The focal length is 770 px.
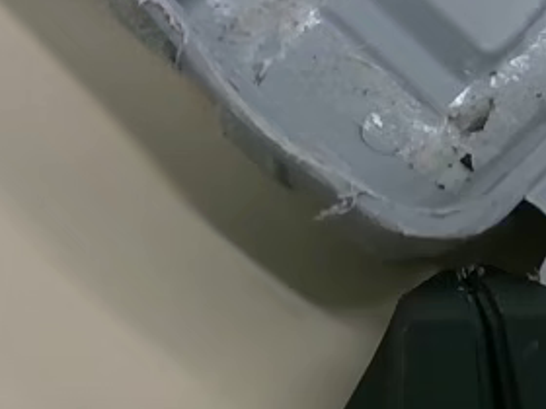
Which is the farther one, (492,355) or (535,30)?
(535,30)

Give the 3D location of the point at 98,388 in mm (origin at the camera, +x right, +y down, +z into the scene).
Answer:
(-23, 25, 109)

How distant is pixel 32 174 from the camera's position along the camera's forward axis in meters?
0.122

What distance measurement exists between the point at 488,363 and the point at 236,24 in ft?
0.243

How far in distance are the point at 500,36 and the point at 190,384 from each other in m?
0.075

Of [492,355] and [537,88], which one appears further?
[537,88]

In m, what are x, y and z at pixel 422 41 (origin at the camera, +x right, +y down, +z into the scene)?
(0.025, -0.027, 0.126)

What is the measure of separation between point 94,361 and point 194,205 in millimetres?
27

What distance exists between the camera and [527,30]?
128 millimetres

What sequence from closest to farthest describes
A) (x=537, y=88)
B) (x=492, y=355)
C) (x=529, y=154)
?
(x=492, y=355)
(x=529, y=154)
(x=537, y=88)

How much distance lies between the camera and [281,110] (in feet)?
0.388

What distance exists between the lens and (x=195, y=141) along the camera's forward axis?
0.125 m

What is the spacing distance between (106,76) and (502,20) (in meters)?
0.066

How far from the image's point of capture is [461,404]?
0.209 feet

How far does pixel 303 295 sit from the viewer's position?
0.378 ft

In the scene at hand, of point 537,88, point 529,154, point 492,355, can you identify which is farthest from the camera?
point 537,88

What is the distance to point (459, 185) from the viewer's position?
0.115m

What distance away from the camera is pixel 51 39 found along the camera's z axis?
0.428ft

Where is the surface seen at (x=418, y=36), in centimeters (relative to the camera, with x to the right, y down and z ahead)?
(2.4, -2.8, 12.6)

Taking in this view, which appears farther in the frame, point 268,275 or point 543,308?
point 268,275

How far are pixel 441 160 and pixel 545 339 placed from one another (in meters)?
0.051

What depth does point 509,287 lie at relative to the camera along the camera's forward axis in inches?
3.37
